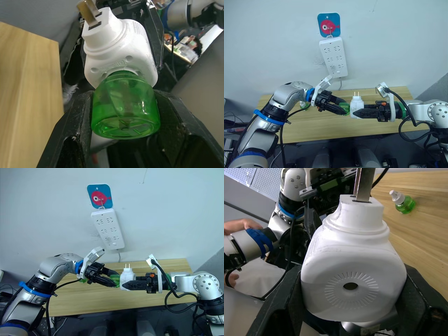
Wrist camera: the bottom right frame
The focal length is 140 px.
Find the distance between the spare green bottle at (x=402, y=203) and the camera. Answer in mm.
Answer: ~362 mm.
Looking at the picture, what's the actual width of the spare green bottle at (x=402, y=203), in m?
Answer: ~0.037 m.
